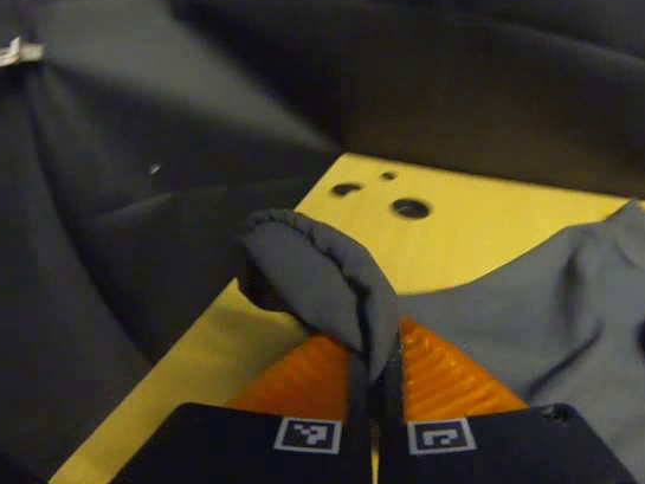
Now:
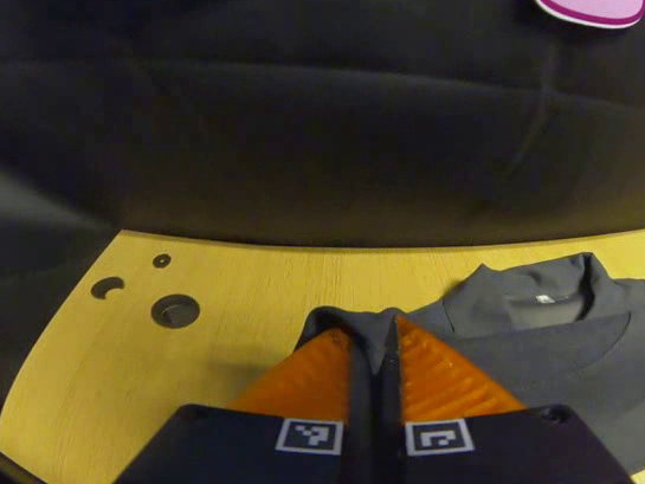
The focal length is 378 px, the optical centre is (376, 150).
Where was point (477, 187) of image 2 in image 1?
[637, 139]
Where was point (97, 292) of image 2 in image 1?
[337, 192]
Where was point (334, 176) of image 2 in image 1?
[553, 117]
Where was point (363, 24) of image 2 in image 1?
[596, 18]
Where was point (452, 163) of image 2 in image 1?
[627, 118]
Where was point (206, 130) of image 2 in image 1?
[481, 71]
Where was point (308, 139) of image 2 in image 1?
[547, 86]
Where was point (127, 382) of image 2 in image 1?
[377, 254]
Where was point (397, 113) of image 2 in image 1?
[603, 76]
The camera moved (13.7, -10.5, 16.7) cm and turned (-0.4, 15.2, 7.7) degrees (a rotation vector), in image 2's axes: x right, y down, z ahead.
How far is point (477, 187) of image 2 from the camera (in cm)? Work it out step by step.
In image 1: (637, 139)
Lens distortion: too large to triangulate
Depth ≈ 36.9 cm
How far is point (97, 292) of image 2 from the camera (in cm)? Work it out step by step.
In image 1: (337, 192)
Lens distortion: too large to triangulate
Depth ≈ 31.6 cm
